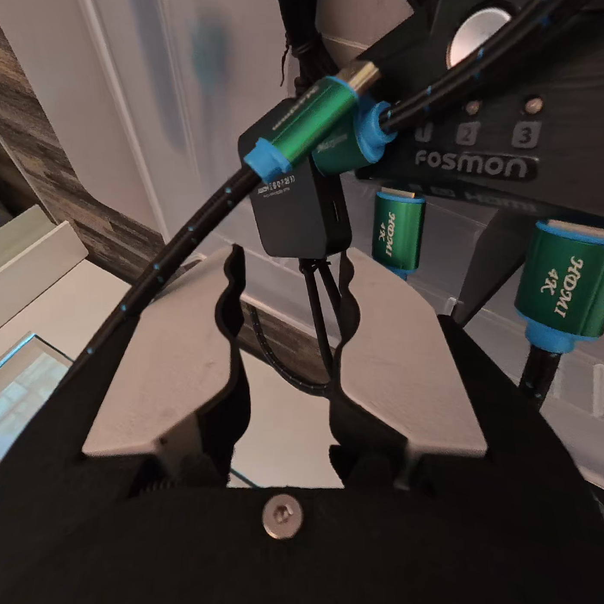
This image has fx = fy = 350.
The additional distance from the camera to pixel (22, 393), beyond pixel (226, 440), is 240.1 centimetres.
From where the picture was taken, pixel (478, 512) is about 5.7 centimetres away.
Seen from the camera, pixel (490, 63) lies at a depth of 6.8 centimetres.
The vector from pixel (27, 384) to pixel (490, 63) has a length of 323.0 centimetres.
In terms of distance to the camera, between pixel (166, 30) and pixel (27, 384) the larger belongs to pixel (27, 384).
